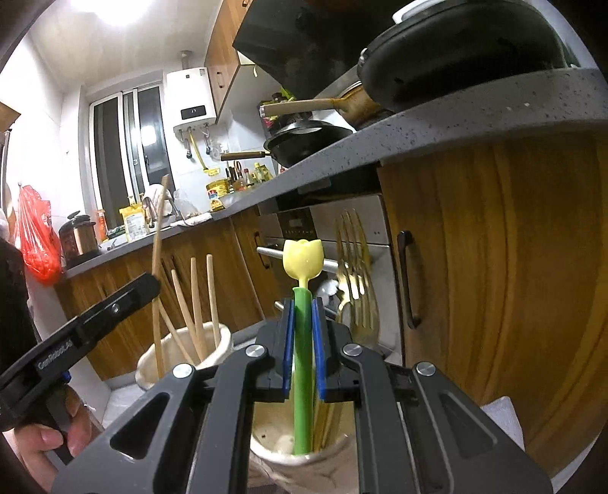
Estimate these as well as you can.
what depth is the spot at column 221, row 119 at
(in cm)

157.9

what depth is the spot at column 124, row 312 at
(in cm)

11.8

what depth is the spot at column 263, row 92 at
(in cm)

129.2

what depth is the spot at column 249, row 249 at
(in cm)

126.7

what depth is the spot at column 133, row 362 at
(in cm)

99.6

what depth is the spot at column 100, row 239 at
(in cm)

129.2

